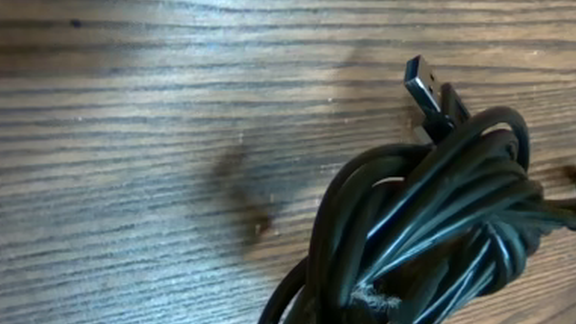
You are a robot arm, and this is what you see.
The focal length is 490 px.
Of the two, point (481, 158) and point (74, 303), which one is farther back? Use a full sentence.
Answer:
From the camera's viewpoint, the farther of point (481, 158) and point (74, 303) is point (74, 303).
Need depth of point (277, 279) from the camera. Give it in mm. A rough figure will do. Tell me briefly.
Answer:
In camera coordinates, point (277, 279) has a depth of 169 mm.
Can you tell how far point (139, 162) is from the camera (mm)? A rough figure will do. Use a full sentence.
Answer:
From the viewpoint of this photo, point (139, 162) is 141 mm away.
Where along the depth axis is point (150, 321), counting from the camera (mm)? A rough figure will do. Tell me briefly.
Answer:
The distance from the camera to point (150, 321) is 158 mm.
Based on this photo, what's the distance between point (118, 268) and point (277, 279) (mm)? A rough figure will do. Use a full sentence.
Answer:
The direct distance between point (118, 268) and point (277, 279) works out to 50 mm.
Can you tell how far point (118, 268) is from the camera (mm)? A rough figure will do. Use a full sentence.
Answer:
Seen from the camera, point (118, 268) lies at a depth of 149 mm.
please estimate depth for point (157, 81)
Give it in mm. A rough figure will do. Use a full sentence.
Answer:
As far as I can tell, point (157, 81) is 136 mm from the camera.
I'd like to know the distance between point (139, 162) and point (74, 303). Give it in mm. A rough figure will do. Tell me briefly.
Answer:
The distance separating point (139, 162) and point (74, 303) is roughly 45 mm.
